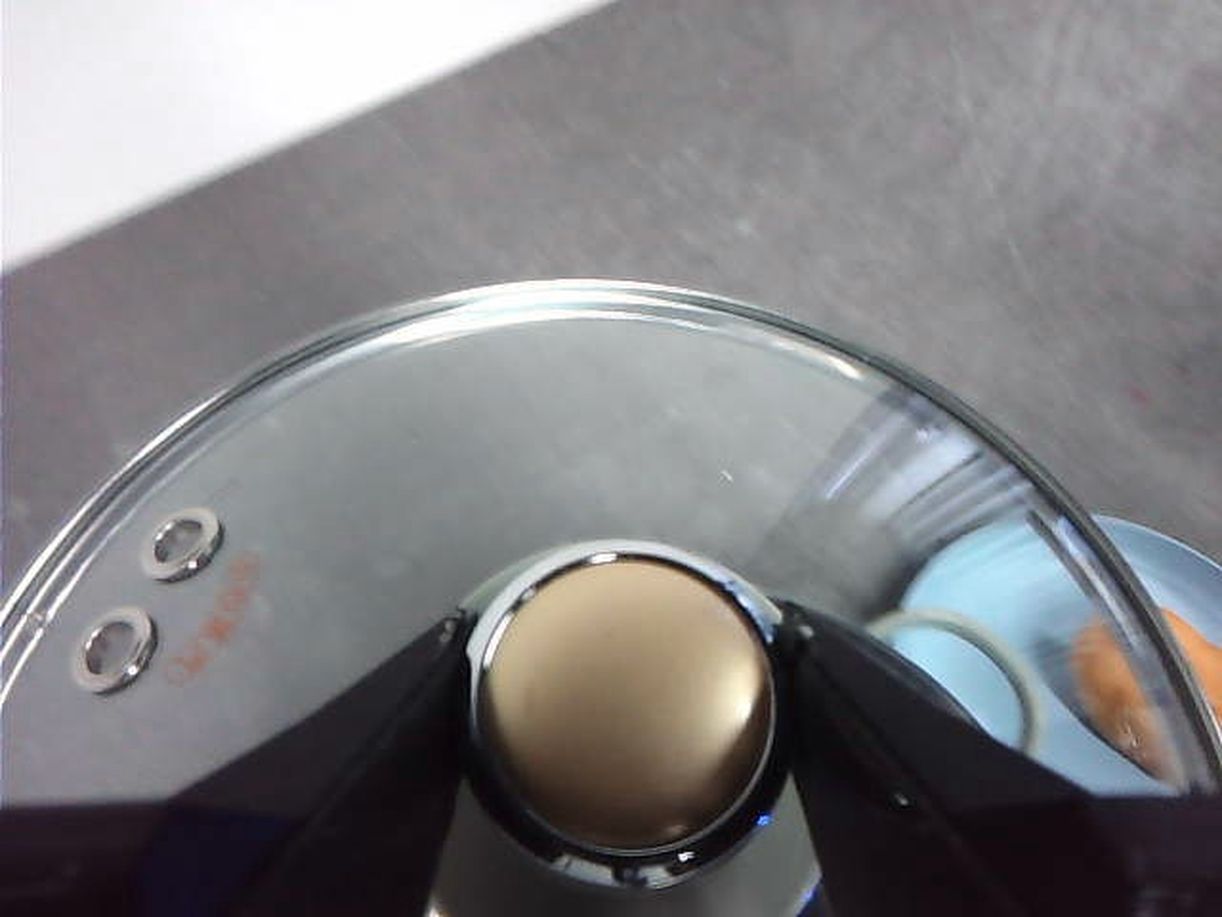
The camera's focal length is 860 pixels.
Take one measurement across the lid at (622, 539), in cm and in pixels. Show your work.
True size ≈ 21.8 cm
Opposite edges: (49, 545), (1101, 535)
Size in the image = √((1101 - 49)² + (545 - 535)²) = 1052 px
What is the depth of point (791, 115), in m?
0.671
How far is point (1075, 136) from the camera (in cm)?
64.5
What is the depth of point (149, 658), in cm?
20.6
